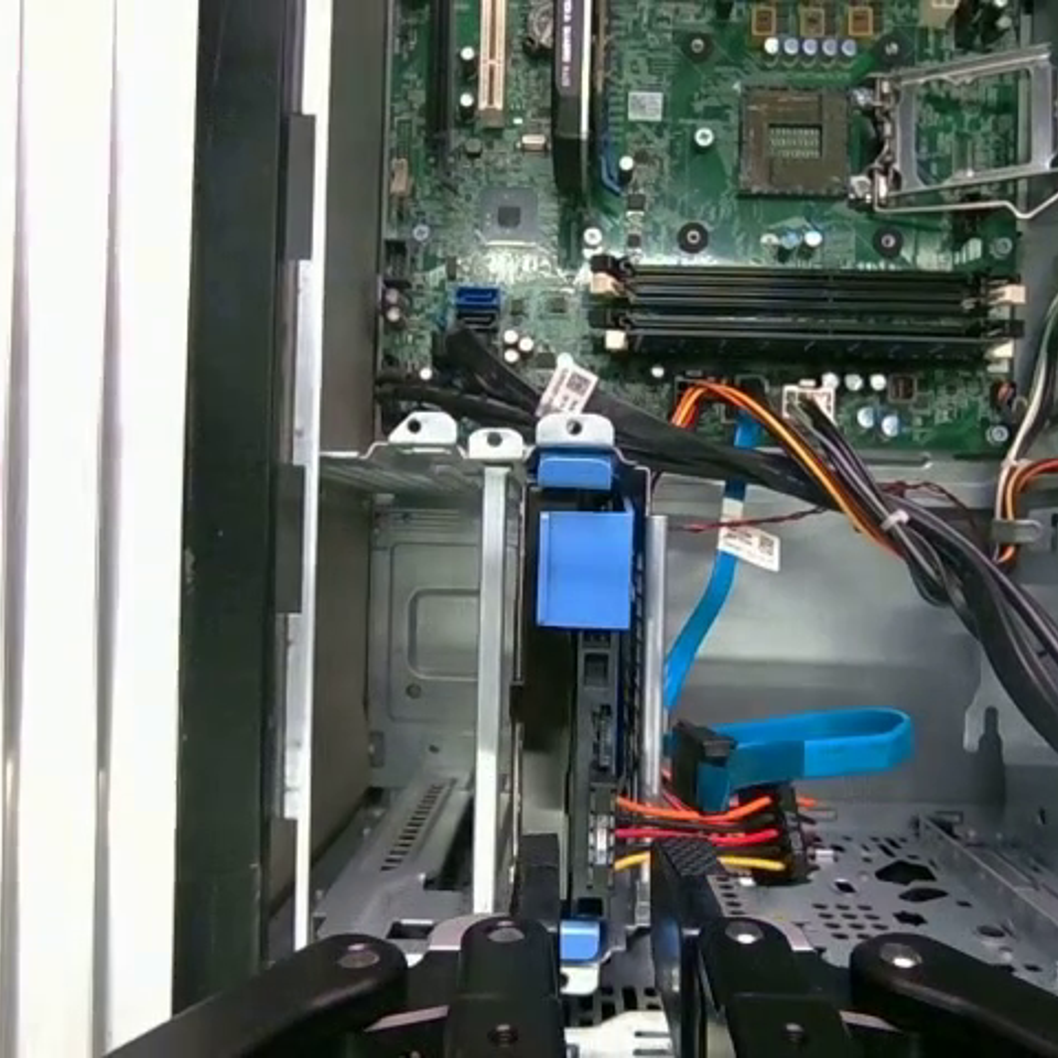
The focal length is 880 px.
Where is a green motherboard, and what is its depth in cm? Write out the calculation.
Position in the image: (730, 144)
Edge pixels: (387, 216), (1017, 229)
Apparent span = √((1017 - 387)² + (229 - 216)²) = 630 px
Actual span ≈ 24.6 cm
Distance = focal length · actual span / apparent span = 880 · 24.6 / 630 = 34.4 cm
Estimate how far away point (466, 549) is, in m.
0.355
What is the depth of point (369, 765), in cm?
34.4
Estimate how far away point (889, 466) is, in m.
0.346
